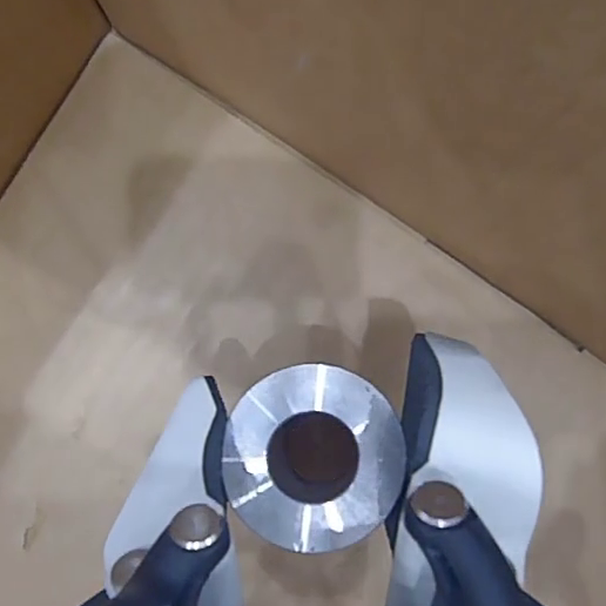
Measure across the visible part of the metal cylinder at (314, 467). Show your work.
Actual size ≈ 3.5 cm
Endpoints: (314, 364), (314, 552)
Size in pixels = 552 − 364 = 188 px
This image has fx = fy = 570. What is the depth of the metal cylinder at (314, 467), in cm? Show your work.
Depth = focal length × actual size / size in pixels = 570 × 3.5 / 188 = 10.6 cm
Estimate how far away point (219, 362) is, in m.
0.173
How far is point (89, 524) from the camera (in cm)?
17.4
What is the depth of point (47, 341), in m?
0.175
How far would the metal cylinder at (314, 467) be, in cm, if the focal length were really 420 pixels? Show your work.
Depth = focal length × actual size / size in pixels = 420 × 3.5 / 188 = 7.8 cm
